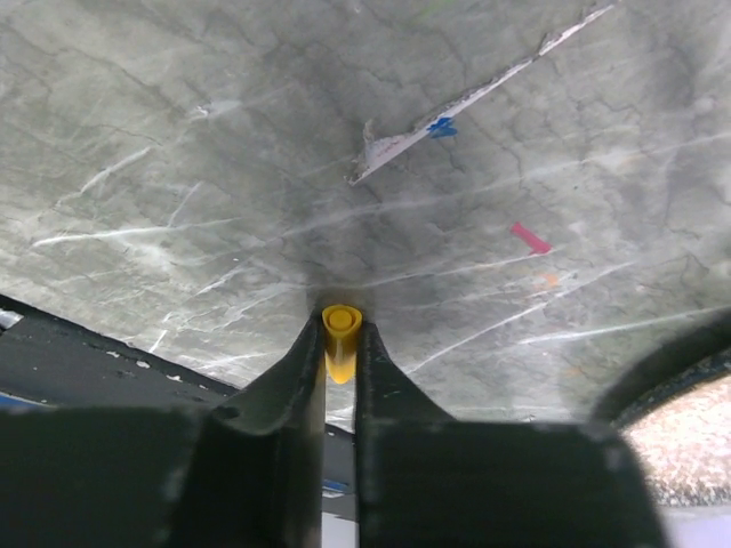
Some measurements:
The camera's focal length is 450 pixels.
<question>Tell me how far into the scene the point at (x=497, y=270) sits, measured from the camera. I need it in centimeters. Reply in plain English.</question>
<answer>The depth of the point at (x=497, y=270) is 13.1 centimeters.</answer>
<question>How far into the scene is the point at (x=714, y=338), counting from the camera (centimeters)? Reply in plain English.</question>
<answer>The range from the camera to the point at (x=714, y=338) is 16.8 centimeters.</answer>
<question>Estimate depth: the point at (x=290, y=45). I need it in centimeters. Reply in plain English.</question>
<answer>From where the picture was taken, the point at (x=290, y=45) is about 8.0 centimeters away.</answer>
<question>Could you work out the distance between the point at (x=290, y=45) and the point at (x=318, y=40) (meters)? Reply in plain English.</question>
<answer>The vector from the point at (x=290, y=45) to the point at (x=318, y=40) has a length of 0.005 meters.</answer>
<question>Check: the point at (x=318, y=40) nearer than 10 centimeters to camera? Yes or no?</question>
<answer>Yes.</answer>
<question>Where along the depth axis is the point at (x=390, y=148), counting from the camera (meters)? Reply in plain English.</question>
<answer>From the lens, the point at (x=390, y=148) is about 0.098 meters away.</answer>
